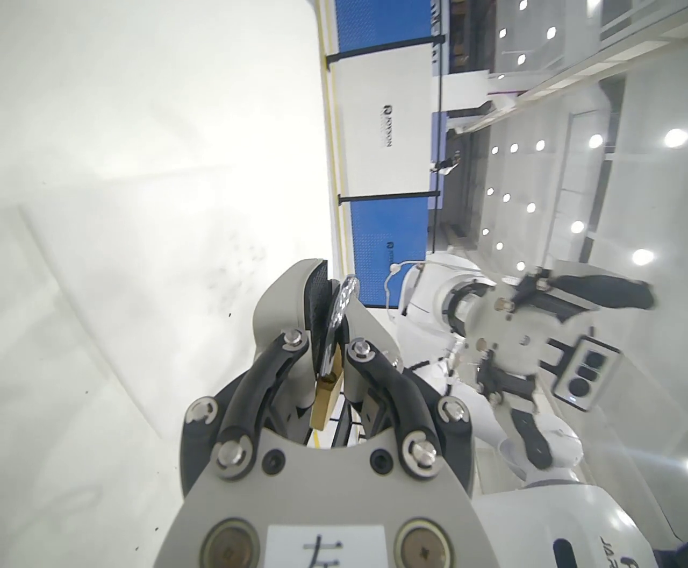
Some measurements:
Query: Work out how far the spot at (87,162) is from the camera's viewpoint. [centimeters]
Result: Its depth is about 14.2 centimeters.
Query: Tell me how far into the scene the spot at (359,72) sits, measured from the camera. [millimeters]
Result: About 2598 millimeters.
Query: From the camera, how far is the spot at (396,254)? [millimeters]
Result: I'd say 3434 millimeters.
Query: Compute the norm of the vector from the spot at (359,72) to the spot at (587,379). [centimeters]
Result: The distance is about 330.9 centimeters.
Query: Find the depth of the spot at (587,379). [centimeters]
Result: Roughly 22.2 centimeters.
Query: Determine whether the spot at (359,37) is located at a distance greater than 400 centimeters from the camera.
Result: nope
